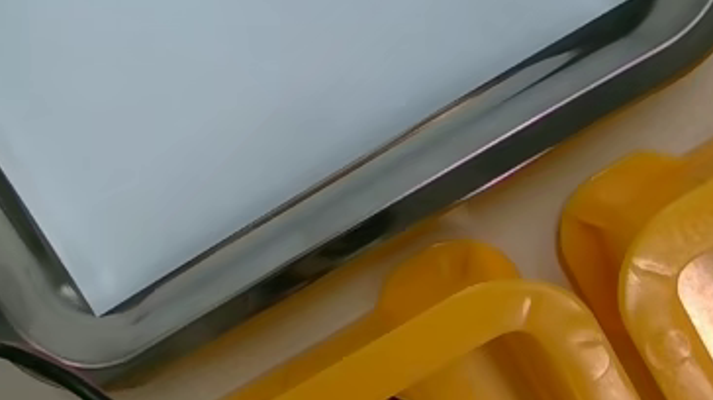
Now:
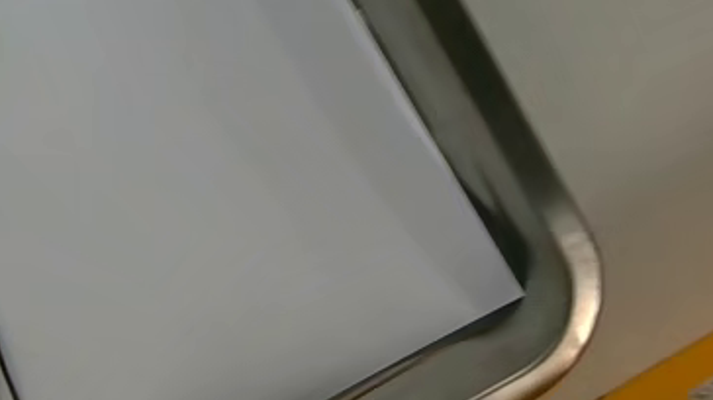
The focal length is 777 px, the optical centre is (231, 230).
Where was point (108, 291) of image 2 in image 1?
out of view
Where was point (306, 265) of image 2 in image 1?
out of view
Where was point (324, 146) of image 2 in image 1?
out of view
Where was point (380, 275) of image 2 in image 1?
out of view
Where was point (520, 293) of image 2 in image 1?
out of view
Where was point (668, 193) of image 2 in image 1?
out of view
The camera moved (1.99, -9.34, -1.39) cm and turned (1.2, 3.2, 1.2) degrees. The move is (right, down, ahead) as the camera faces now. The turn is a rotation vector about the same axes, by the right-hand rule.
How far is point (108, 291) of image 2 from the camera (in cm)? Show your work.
In image 1: out of view, so can't triangulate
Depth by eye: about 26.2 cm
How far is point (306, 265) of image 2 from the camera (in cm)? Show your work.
In image 1: out of view, so can't triangulate
Depth by eye: about 25.9 cm
